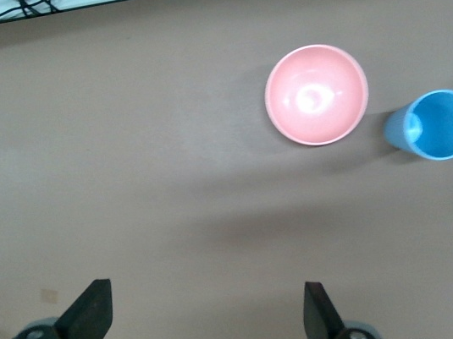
From the end effector fingertips to the pink bowl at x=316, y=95 it is 15.3 in.
